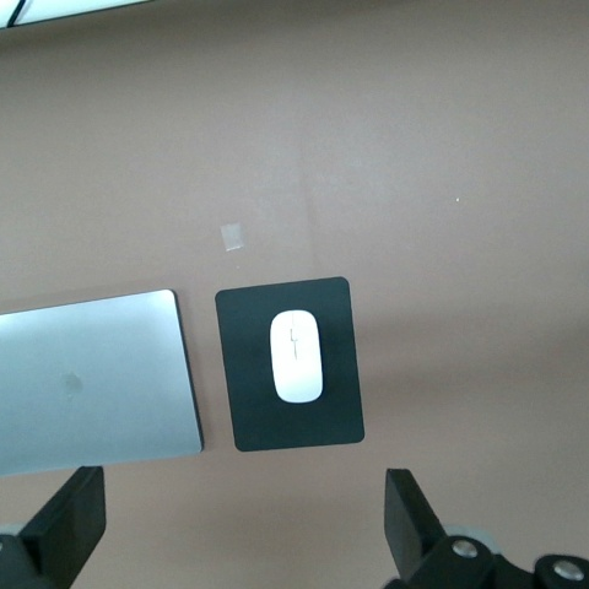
For a 0.25 metres opening, is the mat narrow enough? Yes or no?

yes

distance the mat at (292, 423) and the laptop at (77, 381)

~0.278 metres

